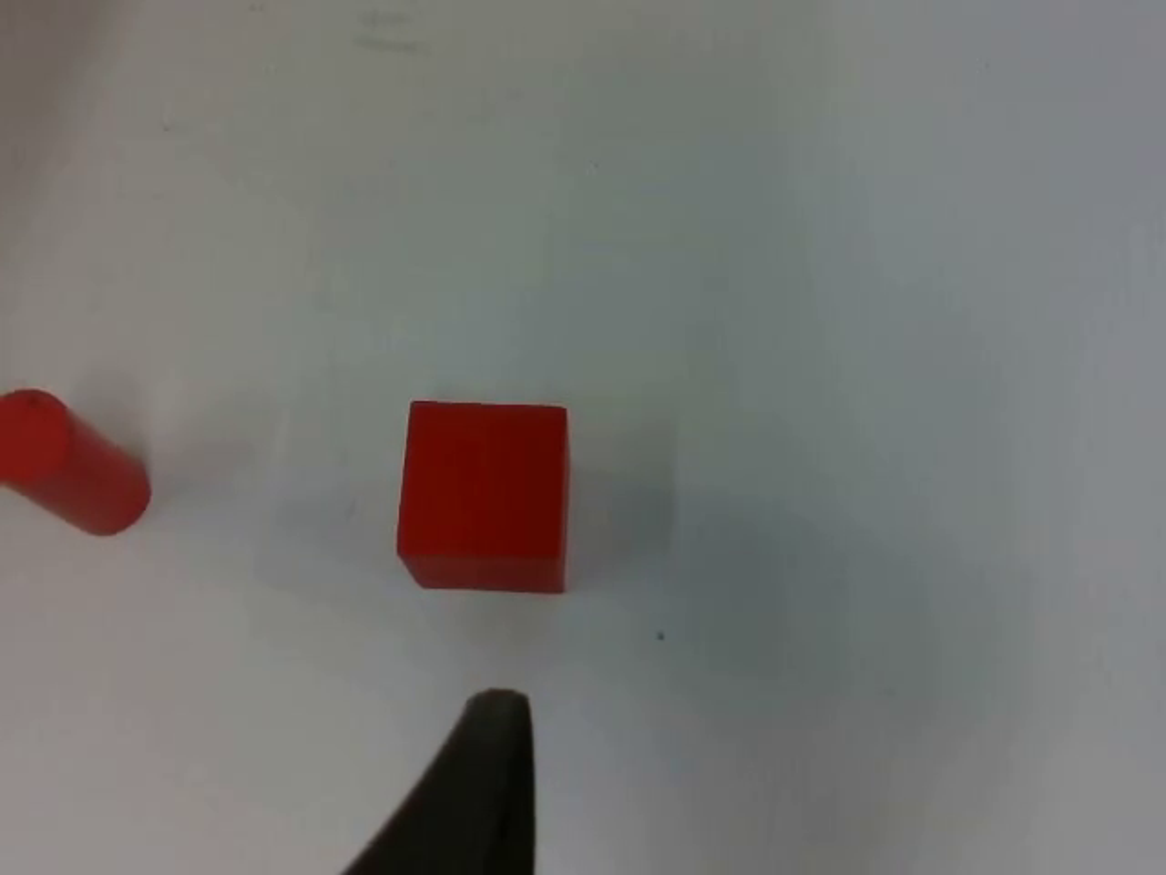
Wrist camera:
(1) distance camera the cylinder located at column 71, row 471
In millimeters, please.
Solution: Estimated at 326 millimeters.
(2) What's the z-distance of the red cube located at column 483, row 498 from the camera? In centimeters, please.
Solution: 32.3 centimeters or so.
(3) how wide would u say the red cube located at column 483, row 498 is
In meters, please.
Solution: Close to 0.049 meters.
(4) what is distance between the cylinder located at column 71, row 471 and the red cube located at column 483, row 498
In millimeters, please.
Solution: Roughly 120 millimeters in a straight line.
